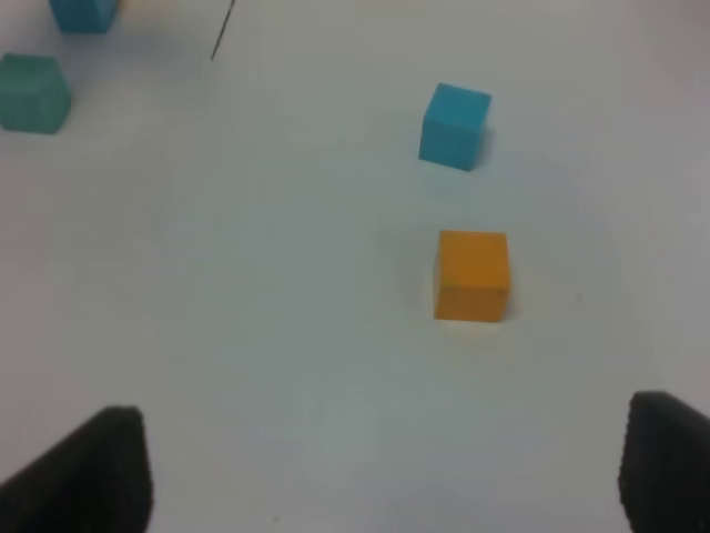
What is the distance between the camera and the loose blue cube at [456, 126], in cm? Round it. Tell me briefly. -> Estimated at 47 centimetres.
Give me the range from the camera to the teal cube at [32, 94]. Use cm. Round it. Tell me briefly. -> The depth is 48 centimetres.
Depth of the spot at [591, 86] from the viewer, in cm? Round it. Tell me briefly. -> Roughly 56 centimetres.
